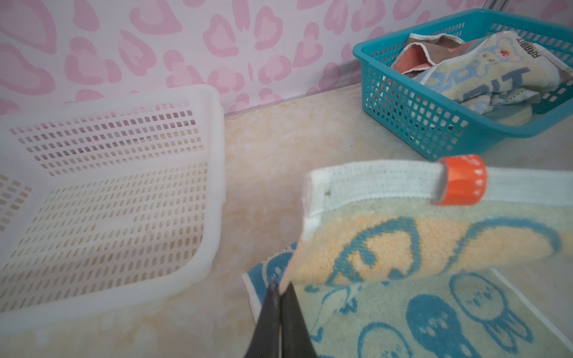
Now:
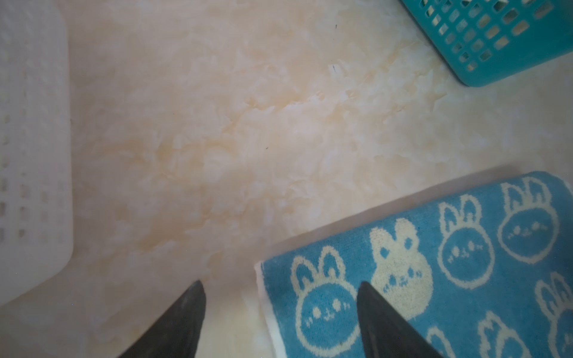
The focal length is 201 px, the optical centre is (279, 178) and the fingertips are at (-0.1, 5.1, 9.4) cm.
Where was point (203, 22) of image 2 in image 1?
[277, 151]
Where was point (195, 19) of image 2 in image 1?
[272, 149]
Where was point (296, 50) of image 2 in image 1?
[329, 159]
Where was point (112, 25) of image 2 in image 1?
[232, 155]
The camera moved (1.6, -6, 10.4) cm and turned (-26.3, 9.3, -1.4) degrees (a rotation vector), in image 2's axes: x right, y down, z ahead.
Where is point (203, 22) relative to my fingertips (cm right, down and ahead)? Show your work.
Same point in image 1: (277, 151)
Lens distortion: small
Corrected for the turn = (277, 151) rotated by (26.3, -9.3, 1.4) degrees = (242, 40)
Parallax in x = 242 − 203 = 39 px
Pixels from centre = 242 − 279 = -37 px
Depth = (focal length × move right − pixels from centre × move ahead) ÷ parallax = (201 × 1.6 − (-37) × 10.4) ÷ 39 = (321.6 − (-384.8)) ÷ 39 = 706.4 ÷ 39 = 18.1 cm
Right of the camera ≈ -6.8 cm
Down from the camera ≈ -13.2 cm
Offset = (right, down, depth) − fingertips = (-6.8, -13.2, 18.1) − (-0.1, 5.1, 9.4) = (-6.7, -18.3, 8.7) cm
Is that point where the fingertips would close? no
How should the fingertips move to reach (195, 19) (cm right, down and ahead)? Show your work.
Same point in image 1: (272, 149)
Lens distortion: small
Corrected for the turn = (272, 149) rotated by (26.3, -9.3, 1.4) degrees = (236, 37)
Parallax in x = 236 − 195 = 41 px
Pixels from centre = 236 − 279 = -43 px
Depth = (focal length × move right − pixels from centre × move ahead) ÷ parallax = (201 × 1.6 − (-43) × 10.4) ÷ 41 = (321.6 − (-447.2)) ÷ 41 = 768.8 ÷ 41 = 18.8 cm
Right of the camera ≈ -7.9 cm
Down from the camera ≈ -13.9 cm
Offset = (right, down, depth) − fingertips = (-7.9, -13.9, 18.8) − (-0.1, 5.1, 9.4) = (-7.8, -19.0, 9.4) cm
Is that point where the fingertips would close? no
